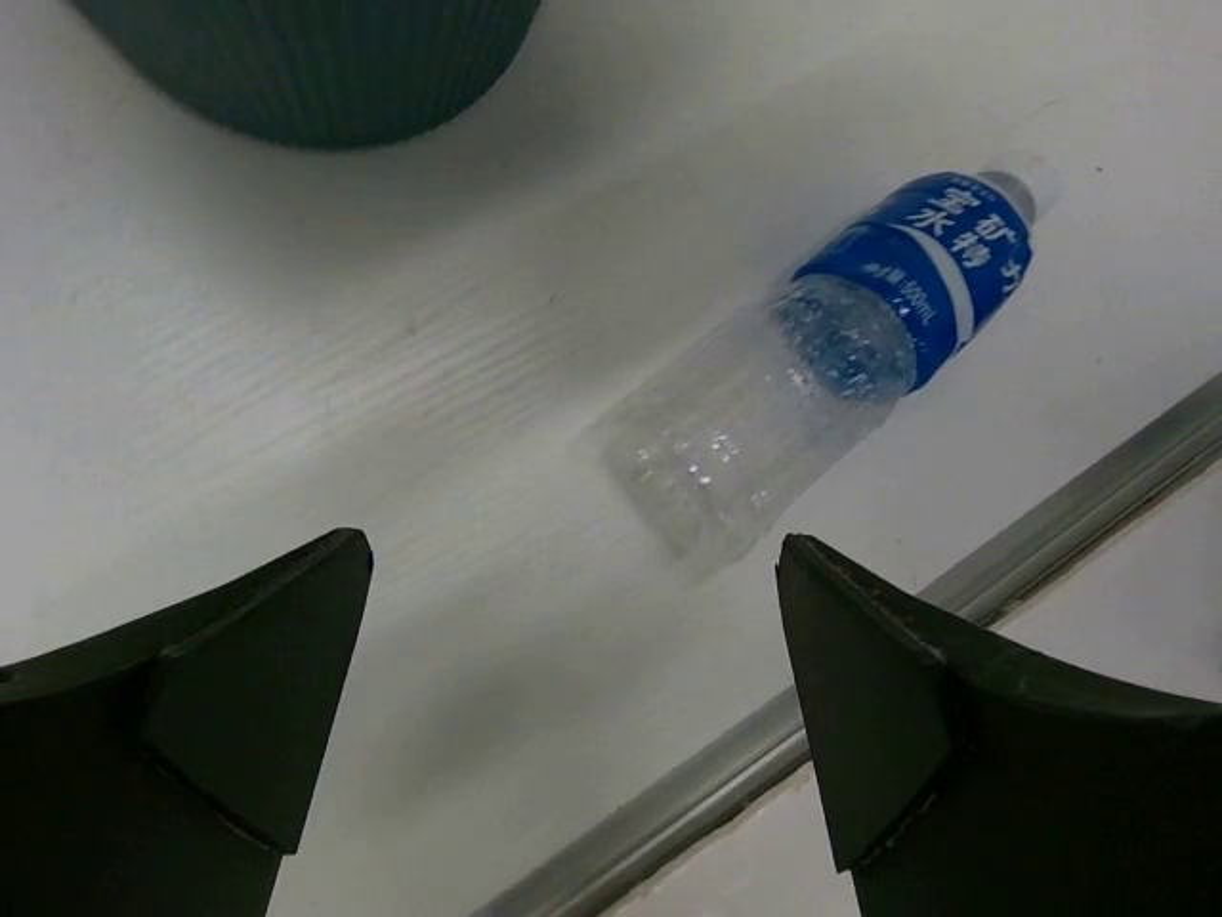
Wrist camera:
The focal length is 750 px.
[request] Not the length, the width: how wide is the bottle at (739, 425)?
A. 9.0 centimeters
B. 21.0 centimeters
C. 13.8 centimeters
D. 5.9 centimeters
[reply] D.
